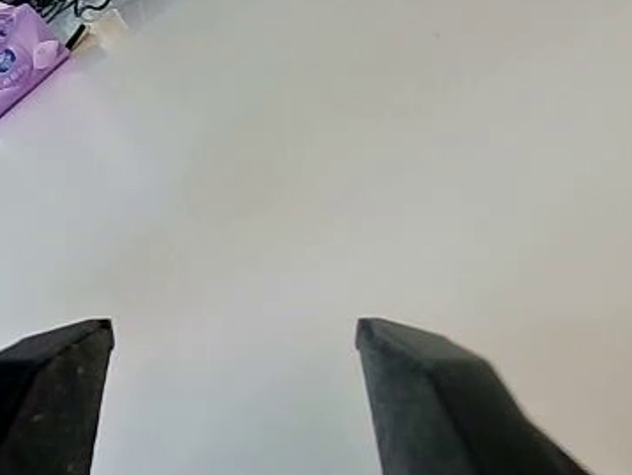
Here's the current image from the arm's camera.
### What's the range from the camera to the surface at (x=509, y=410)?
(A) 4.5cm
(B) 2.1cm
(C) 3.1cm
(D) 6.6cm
(D) 6.6cm

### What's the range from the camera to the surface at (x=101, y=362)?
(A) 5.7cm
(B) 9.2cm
(B) 9.2cm

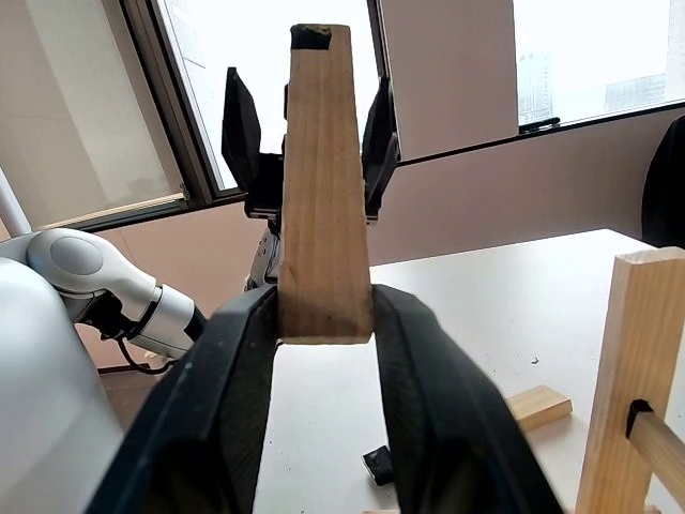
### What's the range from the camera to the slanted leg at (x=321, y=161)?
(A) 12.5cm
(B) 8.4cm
(A) 12.5cm

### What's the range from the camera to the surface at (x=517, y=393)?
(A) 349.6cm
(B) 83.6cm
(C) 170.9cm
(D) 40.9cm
(D) 40.9cm

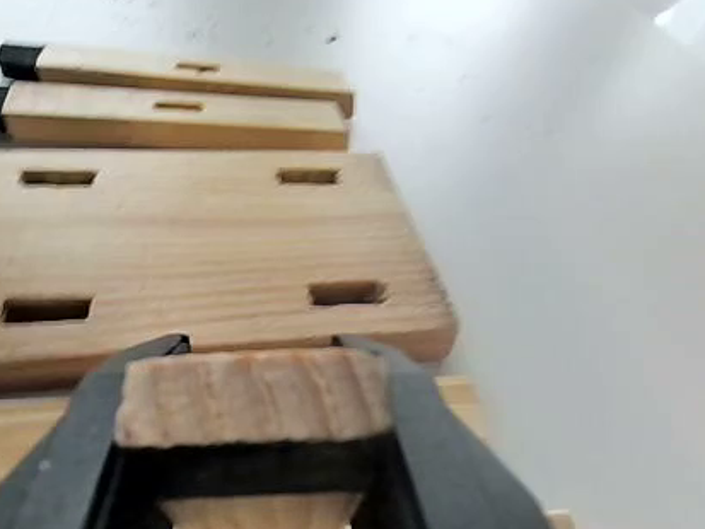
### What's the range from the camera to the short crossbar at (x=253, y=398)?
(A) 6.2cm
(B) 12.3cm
(A) 6.2cm

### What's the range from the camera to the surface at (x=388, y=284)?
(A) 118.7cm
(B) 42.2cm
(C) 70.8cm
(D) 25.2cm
(D) 25.2cm

